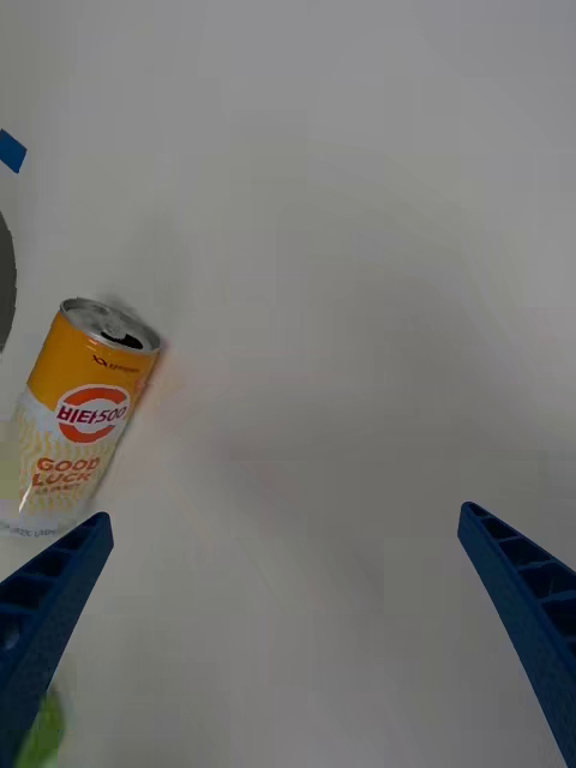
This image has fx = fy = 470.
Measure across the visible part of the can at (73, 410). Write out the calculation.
Real span ≈ 13.0 cm
Opposite edges: (19, 531), (118, 310)
Span in the image = √((118 − 19)² + (531 − 310)²) = 242 px
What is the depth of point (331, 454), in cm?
21.3
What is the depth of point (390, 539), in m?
0.201
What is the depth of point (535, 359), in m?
0.174
